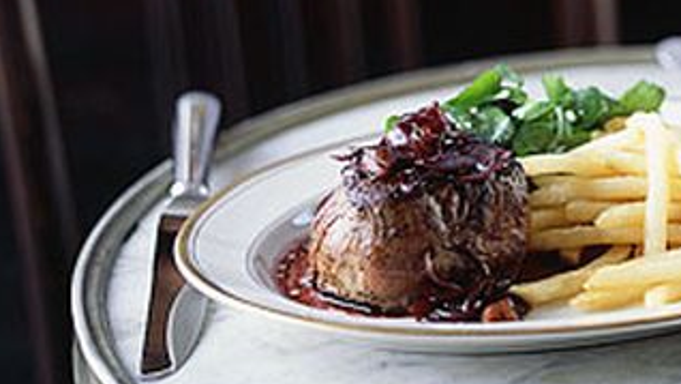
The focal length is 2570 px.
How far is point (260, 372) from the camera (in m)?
0.85
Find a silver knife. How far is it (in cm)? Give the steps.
Pixel: (170, 224)
Edges: (153, 376), (200, 93)
Apparent size = sqrt((200 - 153)^2 + (376 - 93)^2) = 287 px
Physical size: about 11.1 cm
Distance from the camera = focal length * physical size / apparent size = 2570 * 11.1 / 287 = 99.4 cm
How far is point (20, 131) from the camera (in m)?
1.12
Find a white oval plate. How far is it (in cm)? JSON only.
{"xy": [298, 183], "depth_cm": 96.0}
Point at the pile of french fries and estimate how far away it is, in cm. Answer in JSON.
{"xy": [667, 217], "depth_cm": 88.7}
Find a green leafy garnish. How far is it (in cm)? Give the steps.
Pixel: (542, 116)
Edges: (388, 123), (660, 106)
Apparent size = sqrt((660 - 388)^2 + (123 - 106)^2) = 273 px
Physical size: about 10.0 cm
Distance from the camera = focal length * physical size / apparent size = 2570 * 10.0 / 273 = 94.1 cm
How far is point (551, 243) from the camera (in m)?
0.89
